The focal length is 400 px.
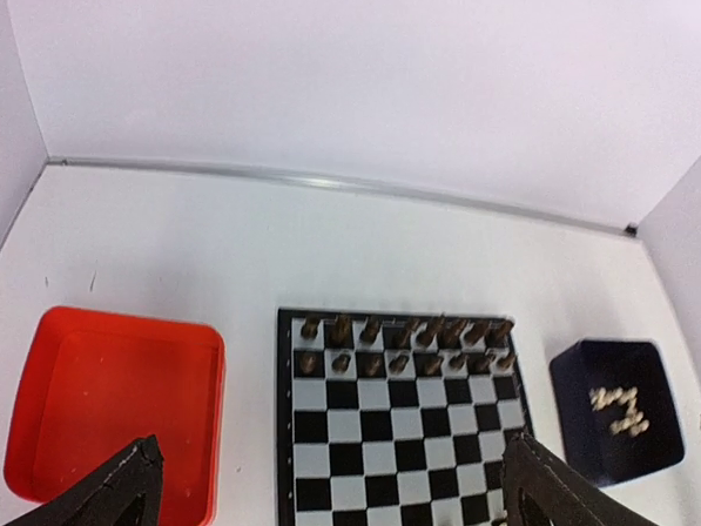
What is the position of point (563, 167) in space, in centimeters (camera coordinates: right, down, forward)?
(36.2, -16.1, 60.2)

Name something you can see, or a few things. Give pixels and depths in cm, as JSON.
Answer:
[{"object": "board", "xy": [402, 456], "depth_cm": 35.0}, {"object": "orange tray", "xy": [109, 410], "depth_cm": 31.7}]

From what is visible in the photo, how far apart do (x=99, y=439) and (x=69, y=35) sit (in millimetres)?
468

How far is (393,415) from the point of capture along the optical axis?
0.373m

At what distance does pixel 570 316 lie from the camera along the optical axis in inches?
20.72

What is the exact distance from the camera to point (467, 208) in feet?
2.010

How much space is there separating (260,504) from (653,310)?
709mm

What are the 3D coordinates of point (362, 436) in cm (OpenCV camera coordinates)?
(1.2, 16.3, 35.3)

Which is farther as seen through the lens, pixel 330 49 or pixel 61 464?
pixel 330 49

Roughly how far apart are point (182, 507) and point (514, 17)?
2.067 feet

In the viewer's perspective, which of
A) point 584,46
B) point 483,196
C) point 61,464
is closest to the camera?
point 61,464

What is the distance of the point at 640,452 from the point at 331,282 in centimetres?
49.4

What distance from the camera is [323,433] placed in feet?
1.136

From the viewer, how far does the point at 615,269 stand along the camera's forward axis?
0.623 meters

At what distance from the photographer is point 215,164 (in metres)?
0.555

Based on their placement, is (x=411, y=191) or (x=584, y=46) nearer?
(x=584, y=46)

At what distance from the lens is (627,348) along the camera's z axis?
0.462 m

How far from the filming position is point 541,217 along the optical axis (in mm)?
676
